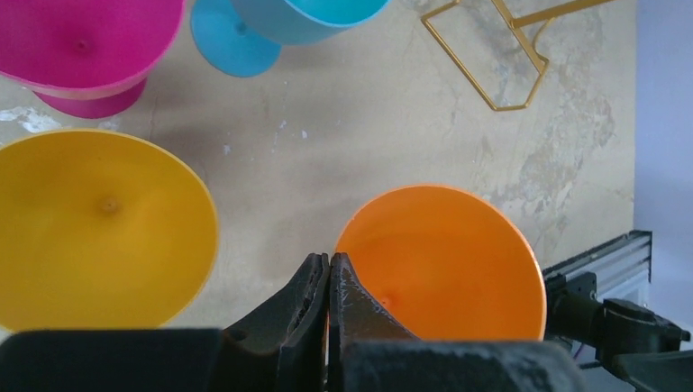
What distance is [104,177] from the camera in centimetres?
20.7

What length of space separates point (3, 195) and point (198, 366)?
0.544 ft

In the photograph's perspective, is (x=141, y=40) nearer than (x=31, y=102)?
Yes

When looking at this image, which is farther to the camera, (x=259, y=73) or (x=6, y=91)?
(x=259, y=73)

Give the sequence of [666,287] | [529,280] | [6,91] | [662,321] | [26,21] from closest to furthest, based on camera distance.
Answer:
[529,280]
[26,21]
[6,91]
[662,321]
[666,287]

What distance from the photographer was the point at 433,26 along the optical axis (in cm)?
41.7

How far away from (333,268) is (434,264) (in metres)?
0.073

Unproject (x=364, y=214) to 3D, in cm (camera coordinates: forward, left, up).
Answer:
(15.0, -0.7, -0.7)

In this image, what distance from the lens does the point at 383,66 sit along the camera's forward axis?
1.283 ft

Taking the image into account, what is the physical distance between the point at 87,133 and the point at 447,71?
381 millimetres

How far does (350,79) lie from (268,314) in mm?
319

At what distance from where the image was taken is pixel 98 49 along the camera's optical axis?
8.81 inches

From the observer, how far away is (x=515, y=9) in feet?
1.578

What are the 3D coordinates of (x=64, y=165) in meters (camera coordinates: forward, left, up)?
(0.169, 0.123, 0.013)

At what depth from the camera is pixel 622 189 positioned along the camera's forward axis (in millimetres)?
659

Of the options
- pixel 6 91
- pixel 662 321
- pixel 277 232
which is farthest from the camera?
pixel 662 321

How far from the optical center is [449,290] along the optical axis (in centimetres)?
17.9

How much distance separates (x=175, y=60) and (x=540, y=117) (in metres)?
0.459

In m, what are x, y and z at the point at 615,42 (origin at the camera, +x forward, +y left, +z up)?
(0.605, -0.428, 0.244)

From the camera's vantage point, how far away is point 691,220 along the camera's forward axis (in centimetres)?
63.8

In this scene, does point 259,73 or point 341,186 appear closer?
point 259,73

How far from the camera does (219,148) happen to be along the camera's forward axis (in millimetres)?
318

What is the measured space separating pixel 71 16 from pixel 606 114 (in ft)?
2.275
